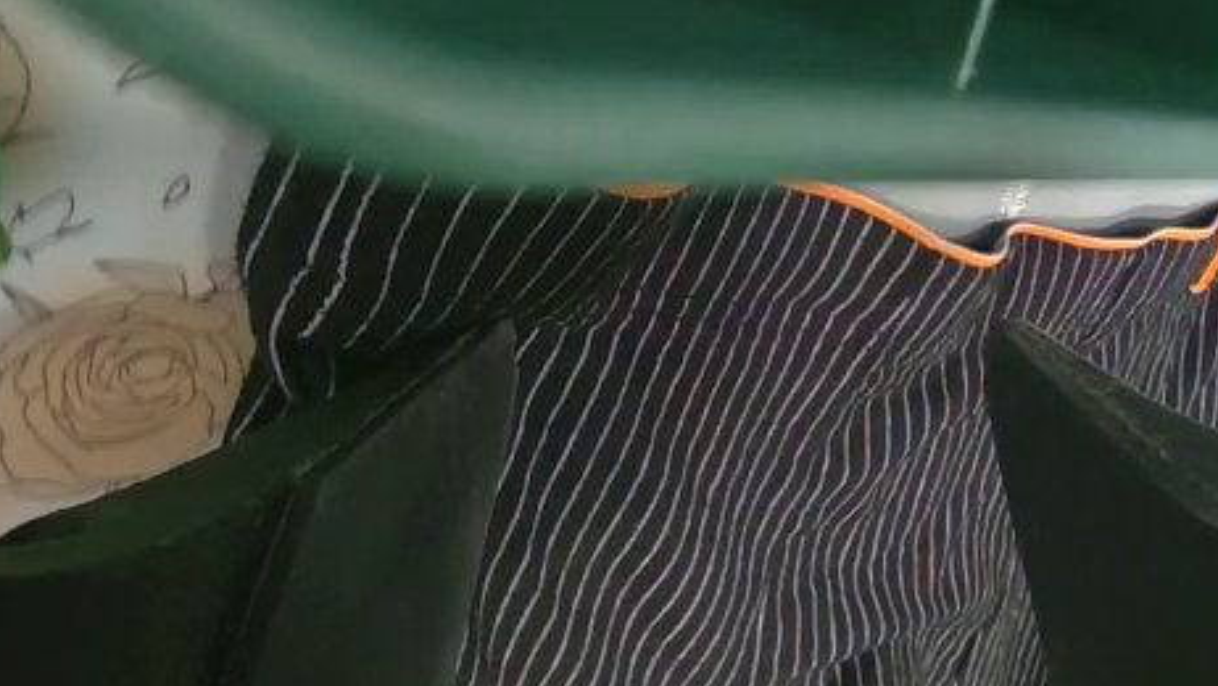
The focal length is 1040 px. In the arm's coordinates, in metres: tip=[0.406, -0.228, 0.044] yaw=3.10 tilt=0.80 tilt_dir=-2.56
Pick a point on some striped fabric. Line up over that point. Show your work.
Striped fabric: pixel (752, 626)
Spot straight below the gripper: (645, 273)
Offset right in the picture ≈ 0.023 m
Offset up in the picture ≈ -0.095 m
Picture right, in the arm's axes = (cos(yaw), sin(yaw)) = (cos(3.10), sin(3.10)) = (-0.999, 0.042)
Picture up, in the arm's axes = (-sin(yaw), cos(yaw)) = (-0.042, -0.999)
Move = offset right × picture right + offset up × picture up = 0.023 × (-0.999, 0.042) + (-0.095) × (-0.042, -0.999) = (-0.019, 0.096) m
Target = tip + move = (0.406, -0.228) + (-0.019, 0.096) = (0.387, -0.132) m
Length of the move = √((-0.019)² + 0.096²) = 0.098 m
Already lined up (within 0.02 m)? 0.098 ≥ 0.02, so no
